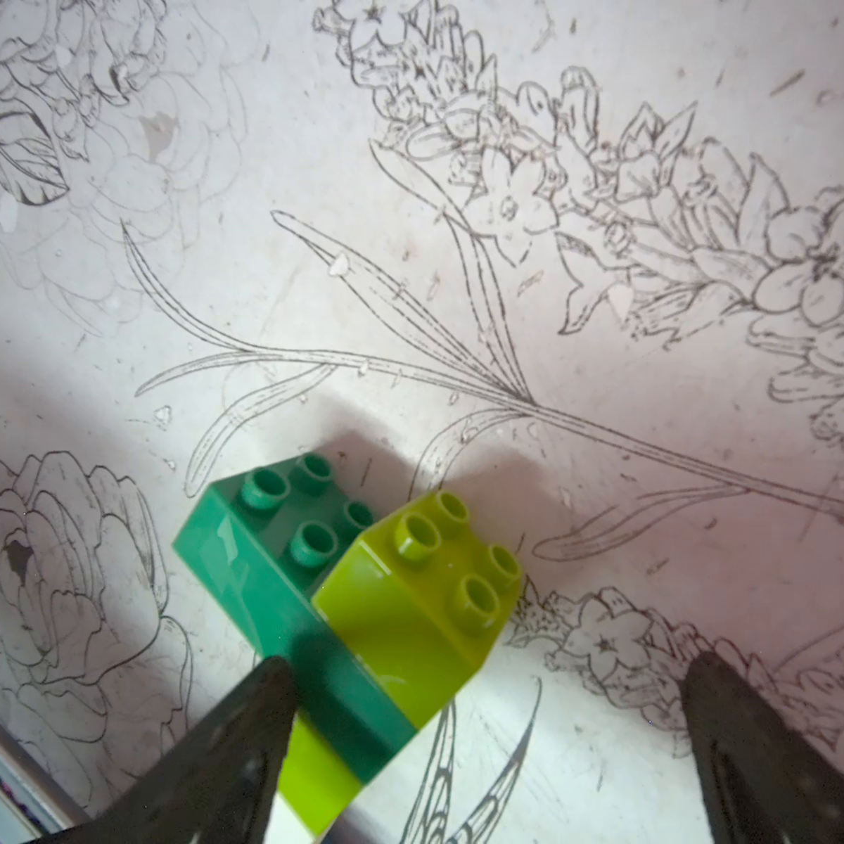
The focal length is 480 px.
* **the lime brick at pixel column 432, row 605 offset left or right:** Left 0.011 meters
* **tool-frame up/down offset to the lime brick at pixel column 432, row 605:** Up 0.018 meters
